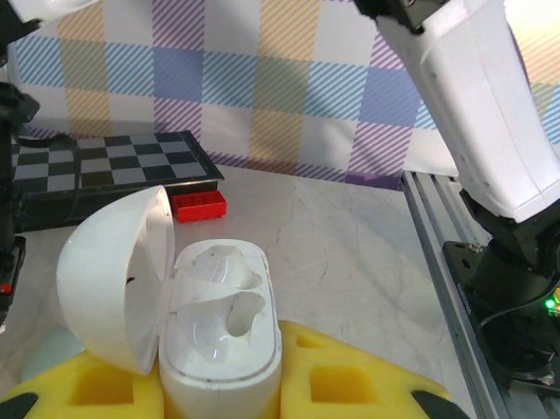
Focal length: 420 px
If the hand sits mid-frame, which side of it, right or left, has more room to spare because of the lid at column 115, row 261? right
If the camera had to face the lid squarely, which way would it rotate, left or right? left
